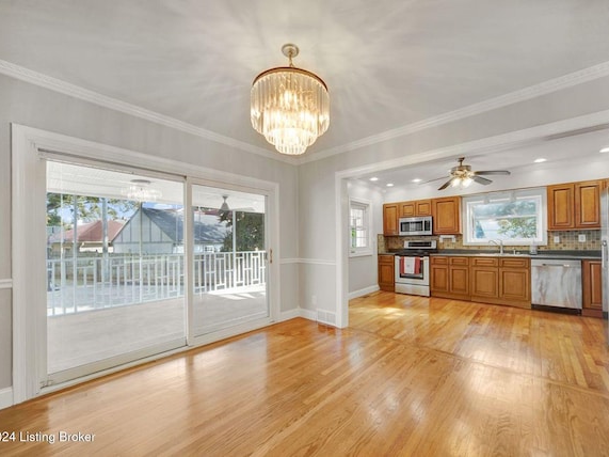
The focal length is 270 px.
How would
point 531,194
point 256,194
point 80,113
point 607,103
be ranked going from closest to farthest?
point 607,103, point 80,113, point 256,194, point 531,194

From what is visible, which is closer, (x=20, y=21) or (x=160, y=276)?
(x=20, y=21)

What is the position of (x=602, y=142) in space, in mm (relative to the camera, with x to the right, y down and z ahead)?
(4086, -1176, 3480)

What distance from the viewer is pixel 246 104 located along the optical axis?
2.73m

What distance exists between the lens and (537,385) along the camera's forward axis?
2.18 meters

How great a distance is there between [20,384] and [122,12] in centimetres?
280

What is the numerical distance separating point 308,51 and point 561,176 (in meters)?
5.32

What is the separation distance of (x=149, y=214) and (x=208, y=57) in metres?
2.15

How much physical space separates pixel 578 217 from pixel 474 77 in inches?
161

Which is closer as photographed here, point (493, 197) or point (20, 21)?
point (20, 21)

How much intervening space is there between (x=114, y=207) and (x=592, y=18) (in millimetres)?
4394

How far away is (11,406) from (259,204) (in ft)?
9.97

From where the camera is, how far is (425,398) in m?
2.06

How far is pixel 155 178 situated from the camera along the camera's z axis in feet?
10.3

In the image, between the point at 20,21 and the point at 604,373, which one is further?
the point at 604,373

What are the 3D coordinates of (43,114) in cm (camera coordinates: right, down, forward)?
(-217, -95, 237)

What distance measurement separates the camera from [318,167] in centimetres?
422

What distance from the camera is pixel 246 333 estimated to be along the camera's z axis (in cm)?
367

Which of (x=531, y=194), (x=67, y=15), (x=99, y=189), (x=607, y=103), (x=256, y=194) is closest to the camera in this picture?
(x=67, y=15)

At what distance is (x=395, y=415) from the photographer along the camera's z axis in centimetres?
188

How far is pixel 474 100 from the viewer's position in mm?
2550

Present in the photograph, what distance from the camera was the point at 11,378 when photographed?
220cm

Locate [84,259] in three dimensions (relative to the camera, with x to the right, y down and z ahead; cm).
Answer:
(-250, 36, 322)
